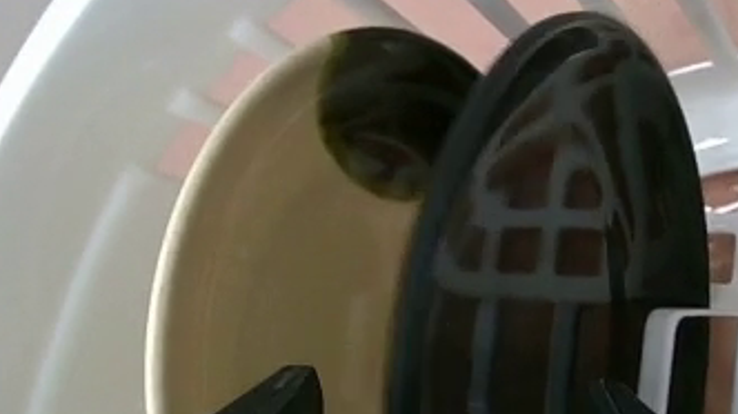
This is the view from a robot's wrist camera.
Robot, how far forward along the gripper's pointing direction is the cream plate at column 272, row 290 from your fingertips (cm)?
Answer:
3.6
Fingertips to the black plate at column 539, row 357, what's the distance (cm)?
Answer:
2.7
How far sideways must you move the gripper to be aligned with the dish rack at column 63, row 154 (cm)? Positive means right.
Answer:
-8.5
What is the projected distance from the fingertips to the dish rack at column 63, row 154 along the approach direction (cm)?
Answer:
6.0
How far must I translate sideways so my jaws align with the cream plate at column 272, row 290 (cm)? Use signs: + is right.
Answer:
-3.9
